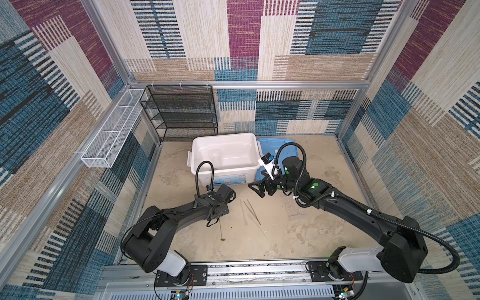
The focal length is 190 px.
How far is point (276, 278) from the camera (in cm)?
73.8
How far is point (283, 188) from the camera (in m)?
0.668
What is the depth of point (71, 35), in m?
0.639
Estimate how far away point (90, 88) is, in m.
0.719
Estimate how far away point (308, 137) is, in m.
1.241
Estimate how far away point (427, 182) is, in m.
0.683
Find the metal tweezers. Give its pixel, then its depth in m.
(255, 215), 0.901 m
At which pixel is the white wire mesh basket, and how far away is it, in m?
(104, 152), 0.711 m
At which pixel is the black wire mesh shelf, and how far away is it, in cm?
(174, 110), 110.9 cm
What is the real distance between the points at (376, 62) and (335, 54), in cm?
20.3
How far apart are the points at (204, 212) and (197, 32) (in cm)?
72.5
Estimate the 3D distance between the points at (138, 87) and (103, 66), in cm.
17.1
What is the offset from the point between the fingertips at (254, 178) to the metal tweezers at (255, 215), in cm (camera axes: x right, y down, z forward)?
0.9, 19.1, 12.3
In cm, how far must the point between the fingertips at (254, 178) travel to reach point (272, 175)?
11.6
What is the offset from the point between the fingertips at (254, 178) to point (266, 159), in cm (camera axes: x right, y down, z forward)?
3.3, -8.2, -10.6
